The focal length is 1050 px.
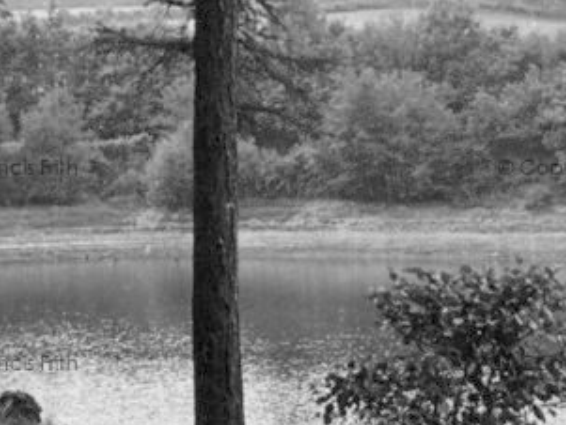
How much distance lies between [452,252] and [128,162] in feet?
55.5

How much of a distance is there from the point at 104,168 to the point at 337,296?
69.8 ft

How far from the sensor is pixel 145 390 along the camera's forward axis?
14.0m

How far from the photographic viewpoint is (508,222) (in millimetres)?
33344

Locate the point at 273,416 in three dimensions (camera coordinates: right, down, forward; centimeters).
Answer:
(-10, 233, 1215)

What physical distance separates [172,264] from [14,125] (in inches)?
628

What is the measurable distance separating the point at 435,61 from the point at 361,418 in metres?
38.5

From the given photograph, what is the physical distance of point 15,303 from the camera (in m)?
22.4

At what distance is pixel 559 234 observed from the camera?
30892mm

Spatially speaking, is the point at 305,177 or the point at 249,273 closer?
the point at 249,273

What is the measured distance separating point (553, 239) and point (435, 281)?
2435 cm

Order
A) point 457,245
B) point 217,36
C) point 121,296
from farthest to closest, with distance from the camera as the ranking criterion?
point 457,245 → point 121,296 → point 217,36

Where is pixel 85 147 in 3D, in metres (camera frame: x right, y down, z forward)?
(-7.32, -2.42, 39.38)

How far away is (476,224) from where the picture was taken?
3385cm

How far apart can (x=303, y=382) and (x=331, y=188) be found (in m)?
24.3

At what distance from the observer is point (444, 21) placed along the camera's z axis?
4479 cm

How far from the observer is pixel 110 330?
18901 millimetres

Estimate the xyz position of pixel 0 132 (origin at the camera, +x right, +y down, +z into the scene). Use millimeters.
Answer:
(-10809, -3080, 40781)

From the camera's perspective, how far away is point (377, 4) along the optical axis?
207 ft

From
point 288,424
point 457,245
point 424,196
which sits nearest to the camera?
point 288,424

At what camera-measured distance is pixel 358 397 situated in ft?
22.3

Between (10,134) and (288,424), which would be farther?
(10,134)

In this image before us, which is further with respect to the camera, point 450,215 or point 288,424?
point 450,215
